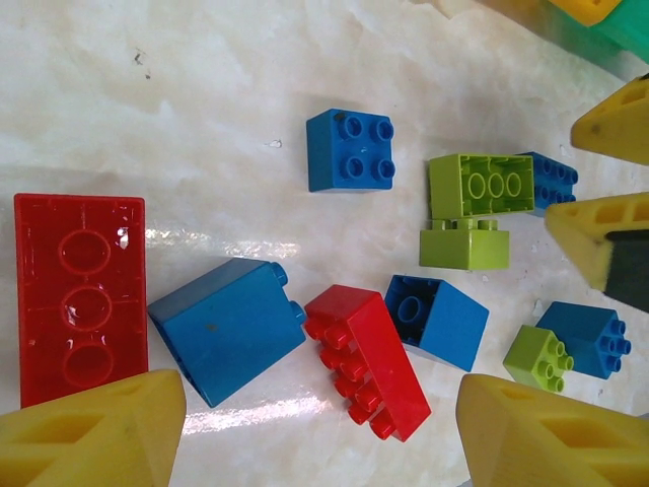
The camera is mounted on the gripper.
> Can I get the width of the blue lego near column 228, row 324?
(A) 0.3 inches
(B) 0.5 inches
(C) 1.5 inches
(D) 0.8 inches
C
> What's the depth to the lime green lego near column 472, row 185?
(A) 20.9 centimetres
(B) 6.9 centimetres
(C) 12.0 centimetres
A
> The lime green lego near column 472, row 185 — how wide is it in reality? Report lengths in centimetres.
3.1 centimetres
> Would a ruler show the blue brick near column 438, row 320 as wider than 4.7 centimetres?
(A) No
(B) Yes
A
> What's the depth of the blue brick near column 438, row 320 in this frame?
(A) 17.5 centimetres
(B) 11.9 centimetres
A
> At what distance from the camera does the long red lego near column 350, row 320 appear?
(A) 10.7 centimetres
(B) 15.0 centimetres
B
